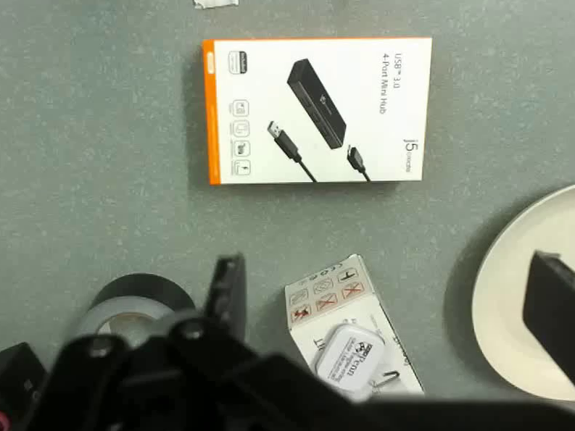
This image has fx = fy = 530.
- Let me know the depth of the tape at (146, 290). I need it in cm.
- around 52.4 cm
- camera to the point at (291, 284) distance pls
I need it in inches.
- around 22.3 in
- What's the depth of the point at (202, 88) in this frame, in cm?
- around 49.9 cm
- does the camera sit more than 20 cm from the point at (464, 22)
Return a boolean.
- true
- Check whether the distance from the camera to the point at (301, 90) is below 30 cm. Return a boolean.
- false
